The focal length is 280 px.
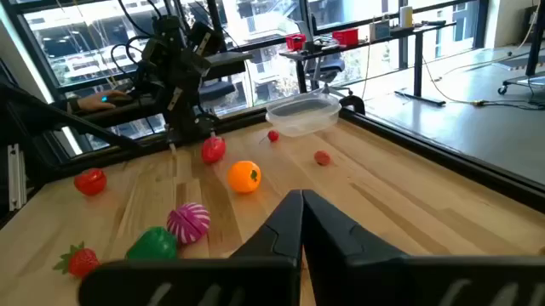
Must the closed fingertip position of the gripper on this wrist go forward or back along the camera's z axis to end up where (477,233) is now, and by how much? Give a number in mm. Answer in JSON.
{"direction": "forward", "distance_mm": 187}

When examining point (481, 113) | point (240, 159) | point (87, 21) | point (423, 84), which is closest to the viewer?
point (240, 159)

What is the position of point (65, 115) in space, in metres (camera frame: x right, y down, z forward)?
(-0.485, -0.092, 0.625)

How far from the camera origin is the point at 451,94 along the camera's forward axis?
3113 millimetres

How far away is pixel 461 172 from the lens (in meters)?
0.389

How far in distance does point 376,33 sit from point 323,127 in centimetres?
245.7

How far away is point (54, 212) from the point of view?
51.7 cm

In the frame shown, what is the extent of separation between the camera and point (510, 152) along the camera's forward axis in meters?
1.965

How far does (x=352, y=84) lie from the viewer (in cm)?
376.7

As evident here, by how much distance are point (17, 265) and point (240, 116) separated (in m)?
0.548

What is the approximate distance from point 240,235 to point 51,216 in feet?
1.292

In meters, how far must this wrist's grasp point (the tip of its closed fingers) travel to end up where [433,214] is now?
0.289

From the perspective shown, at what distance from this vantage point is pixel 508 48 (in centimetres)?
434.5

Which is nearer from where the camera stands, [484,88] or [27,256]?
[27,256]

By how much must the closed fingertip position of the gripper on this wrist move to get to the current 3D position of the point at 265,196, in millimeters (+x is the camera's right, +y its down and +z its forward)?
(-32, 46, 328)

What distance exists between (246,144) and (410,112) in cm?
279.8

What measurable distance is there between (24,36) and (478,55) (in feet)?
19.344

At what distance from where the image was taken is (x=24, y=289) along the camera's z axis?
13.64 inches

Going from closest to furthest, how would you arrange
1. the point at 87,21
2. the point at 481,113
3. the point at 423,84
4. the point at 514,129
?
the point at 514,129, the point at 481,113, the point at 87,21, the point at 423,84

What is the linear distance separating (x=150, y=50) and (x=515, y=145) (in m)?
2.495

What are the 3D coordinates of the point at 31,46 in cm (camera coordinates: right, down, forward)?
(-259.0, -114.5, 288.0)

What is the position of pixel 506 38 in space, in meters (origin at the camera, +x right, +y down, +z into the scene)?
(3.507, -1.812, 4.256)

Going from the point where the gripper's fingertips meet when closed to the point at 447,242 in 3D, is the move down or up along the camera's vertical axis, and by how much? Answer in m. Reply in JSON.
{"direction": "down", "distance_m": 0.074}

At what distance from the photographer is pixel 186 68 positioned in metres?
0.534

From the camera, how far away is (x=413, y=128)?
8.634ft

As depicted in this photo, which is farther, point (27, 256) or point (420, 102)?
point (420, 102)

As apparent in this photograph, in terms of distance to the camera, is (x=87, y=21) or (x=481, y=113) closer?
(x=481, y=113)
